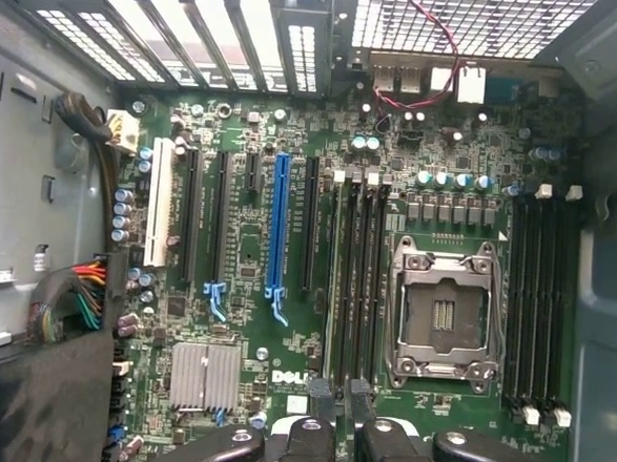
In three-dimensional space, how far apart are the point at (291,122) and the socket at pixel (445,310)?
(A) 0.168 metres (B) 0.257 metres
A
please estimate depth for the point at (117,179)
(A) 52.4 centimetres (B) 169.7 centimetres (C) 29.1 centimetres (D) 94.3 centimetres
C
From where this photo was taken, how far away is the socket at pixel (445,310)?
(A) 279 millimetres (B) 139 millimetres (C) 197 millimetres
A
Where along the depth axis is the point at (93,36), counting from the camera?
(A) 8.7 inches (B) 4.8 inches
A
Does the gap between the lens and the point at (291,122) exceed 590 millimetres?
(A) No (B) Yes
A
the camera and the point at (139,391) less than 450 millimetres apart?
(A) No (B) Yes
B
